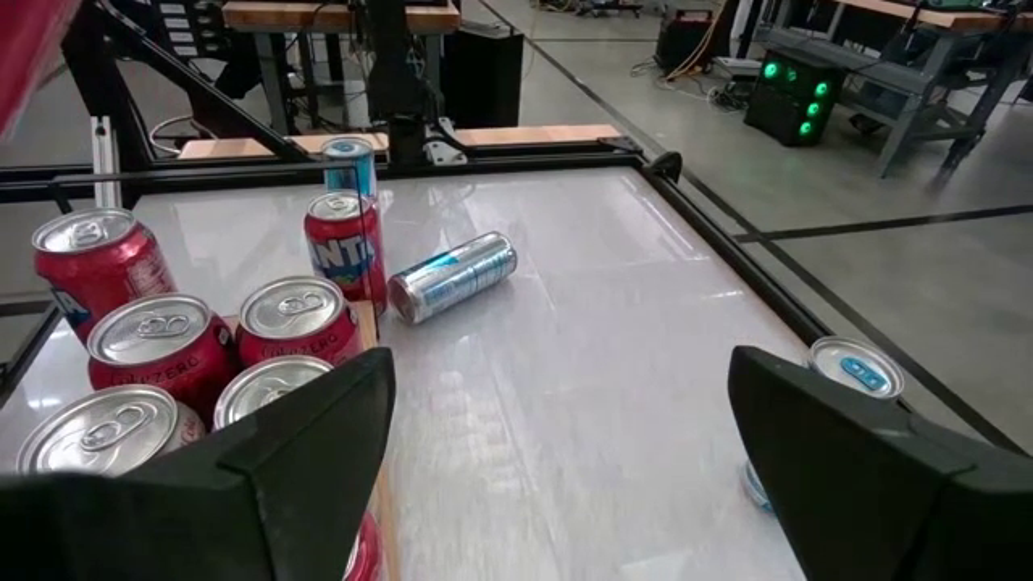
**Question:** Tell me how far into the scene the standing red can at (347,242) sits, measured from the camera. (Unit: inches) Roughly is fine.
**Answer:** Around 18 in.

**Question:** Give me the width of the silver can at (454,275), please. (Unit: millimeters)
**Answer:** 53 mm

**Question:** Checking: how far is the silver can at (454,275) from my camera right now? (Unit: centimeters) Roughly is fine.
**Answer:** I'd say 52 cm.

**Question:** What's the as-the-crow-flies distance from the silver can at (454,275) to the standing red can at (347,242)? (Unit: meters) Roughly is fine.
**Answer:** They're about 0.11 m apart.

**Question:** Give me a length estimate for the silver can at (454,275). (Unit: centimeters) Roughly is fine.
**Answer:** Estimated 14 cm.

